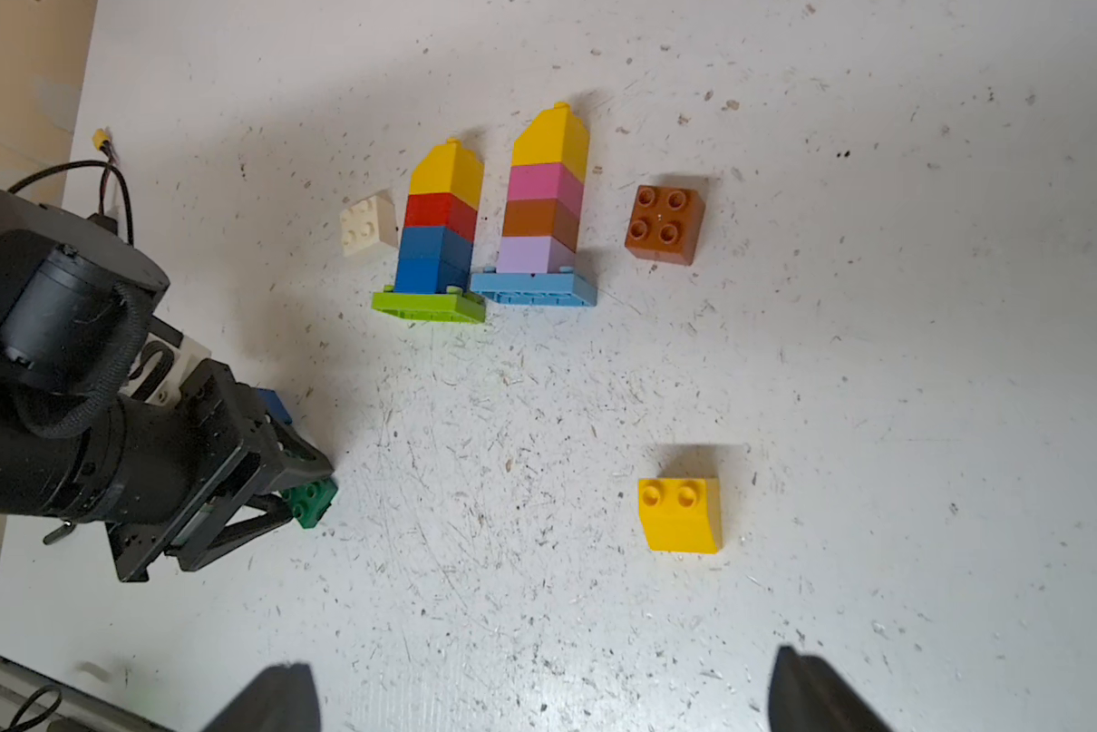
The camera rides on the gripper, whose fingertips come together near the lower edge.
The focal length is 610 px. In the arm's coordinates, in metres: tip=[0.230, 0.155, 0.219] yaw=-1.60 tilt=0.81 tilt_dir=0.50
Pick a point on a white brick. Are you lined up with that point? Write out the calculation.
White brick: at (368, 227)
Going straight down, the gripper lands at: (750, 568)
Error right in the picture ~ -0.224 m
Error up in the picture ~ 0.191 m
Picture right, in the arm's axes = (cos(yaw), sin(yaw)) = (cos(-1.60), sin(-1.60)) = (-0.029, -1.000)
Picture up, in the arm's axes = (-sin(yaw), cos(yaw)) = (1.000, -0.029)
Move = error right * picture right + error up * picture up = -0.224 * (-0.029, -1.000) + 0.191 * (1.000, -0.029) = (0.197, 0.218) m
Goal = tip + move = (0.230, 0.155) + (0.197, 0.218) = (0.427, 0.373) m
Distance to move = sqrt(0.197**2 + 0.218**2) = 0.294 m
Lined up (within 0.02 m)? 0.294 >= 0.02, so no
